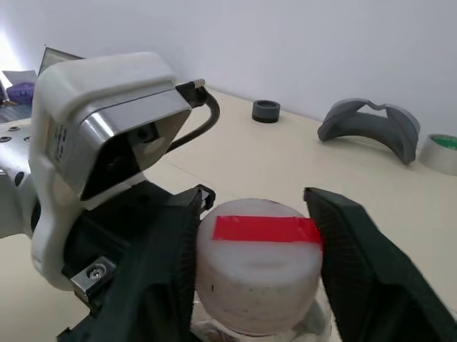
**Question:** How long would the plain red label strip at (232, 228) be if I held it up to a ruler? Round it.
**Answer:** 3 cm

